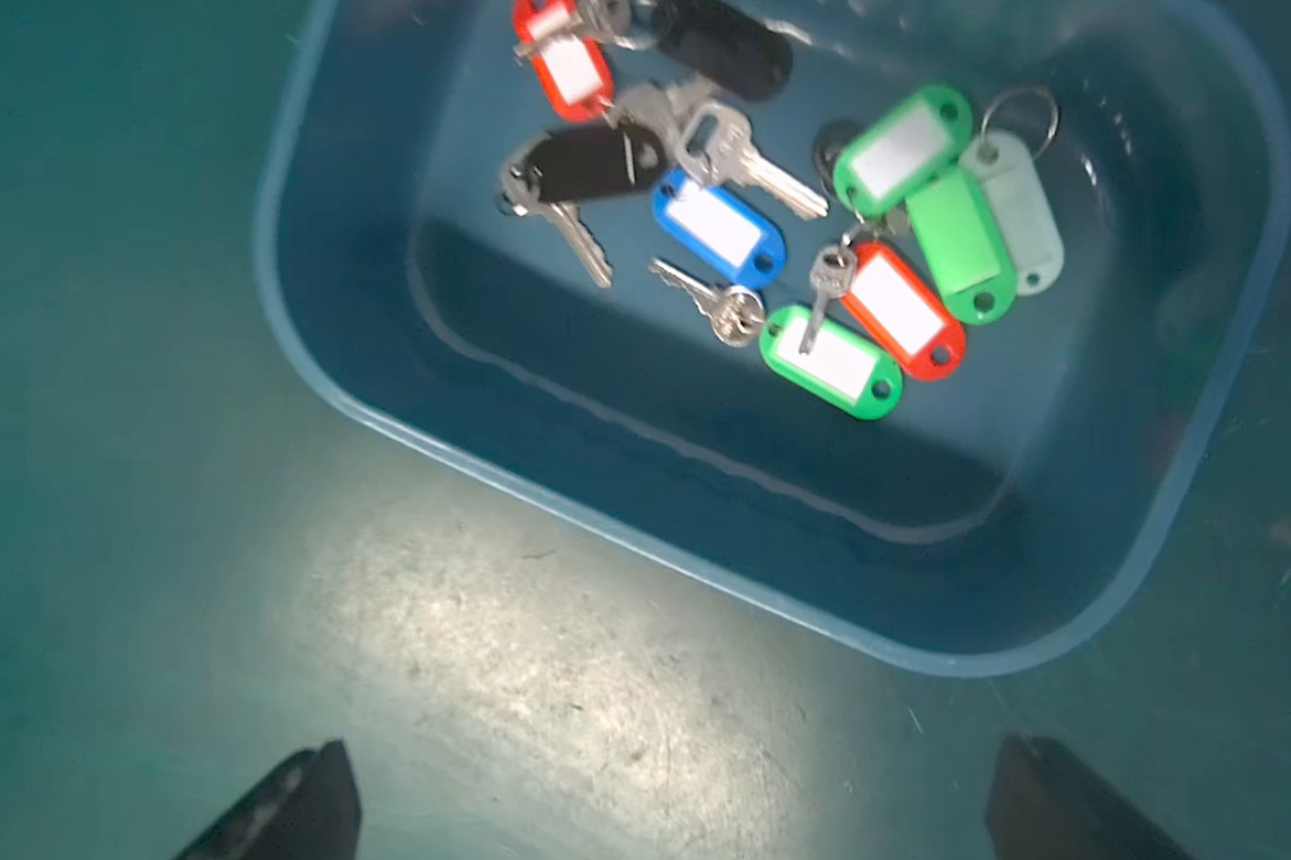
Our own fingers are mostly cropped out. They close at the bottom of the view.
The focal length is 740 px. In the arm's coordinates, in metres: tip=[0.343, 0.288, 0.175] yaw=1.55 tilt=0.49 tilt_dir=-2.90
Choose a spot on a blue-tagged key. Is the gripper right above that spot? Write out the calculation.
Blue-tagged key: pixel (708, 218)
Going straight down, the gripper lands at: (736, 554)
Gap right in the image ≈ -0.010 m
Gap up in the image ≈ 0.106 m
Image right, in the arm's axes = (cos(yaw), sin(yaw)) = (cos(1.55), sin(1.55)) = (0.021, 1.000)
Image up, in the arm's axes = (-sin(yaw), cos(yaw)) = (-1.000, 0.021)
Move = gap right · image right + gap up · image up = -0.010 · (0.021, 1.000) + 0.106 · (-1.000, 0.021) = (-0.106, -0.008) m
Target = tip + move = (0.343, 0.288) + (-0.106, -0.008) = (0.237, 0.280) m
Distance to move = √((-0.106)² + (-0.008)²) = 0.106 m
Lined up (within 0.02 m)? 0.106 ≥ 0.02, so no
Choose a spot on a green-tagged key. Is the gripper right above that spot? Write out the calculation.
Green-tagged key: pixel (848, 371)
Going straight down, the gripper lands at: (736, 554)
Gap right in the image ≈ 0.036 m
Gap up in the image ≈ 0.059 m
Image right, in the arm's axes = (cos(yaw), sin(yaw)) = (cos(1.55), sin(1.55)) = (0.021, 1.000)
Image up, in the arm's axes = (-sin(yaw), cos(yaw)) = (-1.000, 0.021)
Move = gap right · image right + gap up · image up = 0.036 · (0.021, 1.000) + 0.059 · (-1.000, 0.021) = (-0.058, 0.037) m
Target = tip + move = (0.343, 0.288) + (-0.058, 0.037) = (0.285, 0.325) m
Distance to move = √((-0.058)² + 0.037²) = 0.069 m
Lined up (within 0.02 m)? 0.069 ≥ 0.02, so no
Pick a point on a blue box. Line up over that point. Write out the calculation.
Blue box: pixel (958, 531)
Going straight down, the gripper lands at: (736, 554)
Gap right in the image ≈ 0.072 m
Gap up in the image ≈ 0.010 m
Image right, in the arm's axes = (cos(yaw), sin(yaw)) = (cos(1.55), sin(1.55)) = (0.021, 1.000)
Image up, in the arm's axes = (-sin(yaw), cos(yaw)) = (-1.000, 0.021)
Move = gap right · image right + gap up · image up = 0.072 · (0.021, 1.000) + 0.010 · (-1.000, 0.021) = (-0.008, 0.072) m
Target = tip + move = (0.343, 0.288) + (-0.008, 0.072) = (0.335, 0.360) m
Distance to move = √((-0.008)² + 0.072²) = 0.072 m
Already lined up (within 0.02 m)? 0.072 ≥ 0.02, so no
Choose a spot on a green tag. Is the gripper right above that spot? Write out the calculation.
Green tag: pixel (950, 214)
Going straight down, the gripper lands at: (736, 554)
Gap right in the image ≈ 0.067 m
Gap up in the image ≈ 0.105 m
Image right, in the arm's axes = (cos(yaw), sin(yaw)) = (cos(1.55), sin(1.55)) = (0.021, 1.000)
Image up, in the arm's axes = (-sin(yaw), cos(yaw)) = (-1.000, 0.021)
Move = gap right · image right + gap up · image up = 0.067 · (0.021, 1.000) + 0.105 · (-1.000, 0.021) = (-0.104, 0.069) m
Target = tip + move = (0.343, 0.288) + (-0.104, 0.069) = (0.239, 0.357) m
Distance to move = √((-0.104)² + 0.069²) = 0.125 m
Lined up (within 0.02 m)? 0.125 ≥ 0.02, so no
